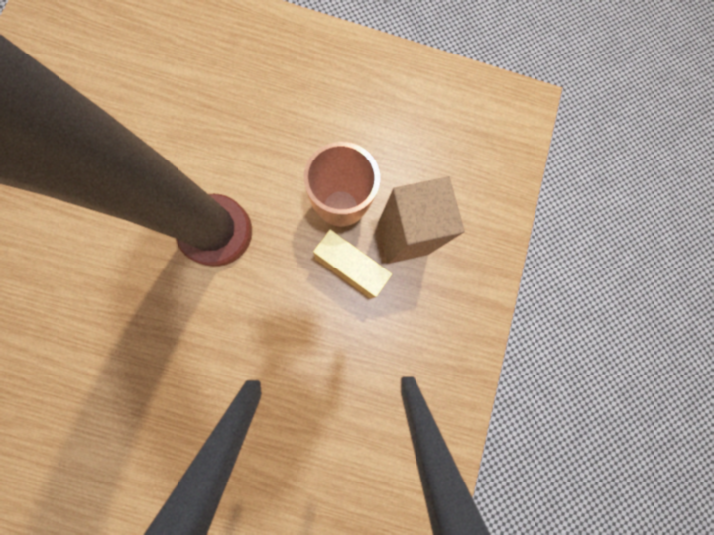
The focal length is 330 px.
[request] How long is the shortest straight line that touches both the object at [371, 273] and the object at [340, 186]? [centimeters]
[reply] 0.8 cm
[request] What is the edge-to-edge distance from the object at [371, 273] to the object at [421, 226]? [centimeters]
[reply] 1.7 cm
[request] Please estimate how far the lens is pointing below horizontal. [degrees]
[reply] 82°
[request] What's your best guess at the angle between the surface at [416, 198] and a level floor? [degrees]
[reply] 0°
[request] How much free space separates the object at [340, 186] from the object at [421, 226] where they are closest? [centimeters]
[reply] 1.3 cm
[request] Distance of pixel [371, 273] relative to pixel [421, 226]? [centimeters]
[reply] 9.1 cm
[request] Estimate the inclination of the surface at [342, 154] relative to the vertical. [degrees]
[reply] 1°
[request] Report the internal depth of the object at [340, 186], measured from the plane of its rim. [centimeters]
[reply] 9.8 cm
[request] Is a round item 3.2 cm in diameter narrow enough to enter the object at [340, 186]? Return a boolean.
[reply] true
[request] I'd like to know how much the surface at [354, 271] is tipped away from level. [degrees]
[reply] 1°
